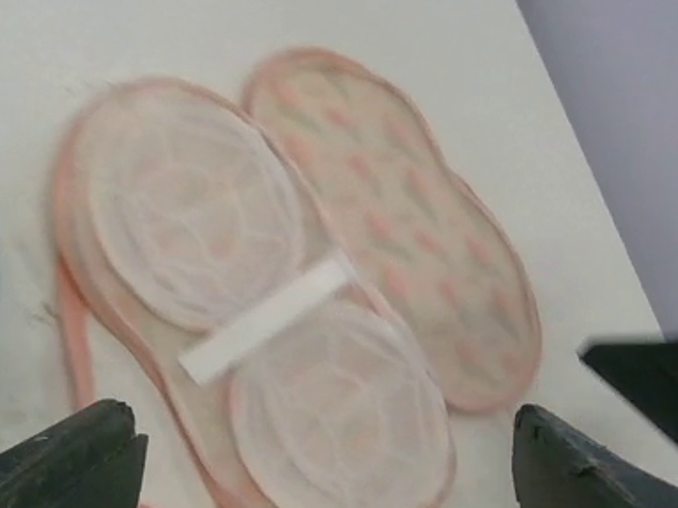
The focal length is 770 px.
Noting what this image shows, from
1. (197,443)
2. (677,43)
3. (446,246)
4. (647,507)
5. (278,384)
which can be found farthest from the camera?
(677,43)

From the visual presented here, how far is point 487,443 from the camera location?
22.09 inches

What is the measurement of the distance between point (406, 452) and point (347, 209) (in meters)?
0.192

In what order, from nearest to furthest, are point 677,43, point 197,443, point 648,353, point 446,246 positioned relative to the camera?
1. point 648,353
2. point 197,443
3. point 446,246
4. point 677,43

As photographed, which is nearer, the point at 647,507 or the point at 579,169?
the point at 647,507

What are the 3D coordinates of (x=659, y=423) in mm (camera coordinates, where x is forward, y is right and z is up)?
(347, 149, -79)

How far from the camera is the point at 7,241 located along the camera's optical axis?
0.425m

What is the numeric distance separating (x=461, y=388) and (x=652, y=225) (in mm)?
375

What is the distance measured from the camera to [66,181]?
0.440 meters

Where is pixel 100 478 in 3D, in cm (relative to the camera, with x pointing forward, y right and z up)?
(12.2, -3.9, -3.7)

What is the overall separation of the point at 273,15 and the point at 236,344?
0.962 ft

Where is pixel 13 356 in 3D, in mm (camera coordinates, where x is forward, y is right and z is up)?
(398, -170, -54)

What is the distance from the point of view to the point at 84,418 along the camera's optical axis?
127mm

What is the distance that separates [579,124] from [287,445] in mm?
588

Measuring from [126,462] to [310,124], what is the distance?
0.482 metres

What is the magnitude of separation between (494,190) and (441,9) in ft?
0.653

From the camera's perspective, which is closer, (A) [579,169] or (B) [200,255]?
(B) [200,255]

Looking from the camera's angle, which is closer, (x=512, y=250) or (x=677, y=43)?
(x=512, y=250)

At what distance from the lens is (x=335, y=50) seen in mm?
654

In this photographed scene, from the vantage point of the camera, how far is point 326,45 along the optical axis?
2.135 ft

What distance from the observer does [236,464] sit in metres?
0.434

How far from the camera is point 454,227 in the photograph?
0.642 meters

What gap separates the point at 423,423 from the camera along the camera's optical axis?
495 millimetres
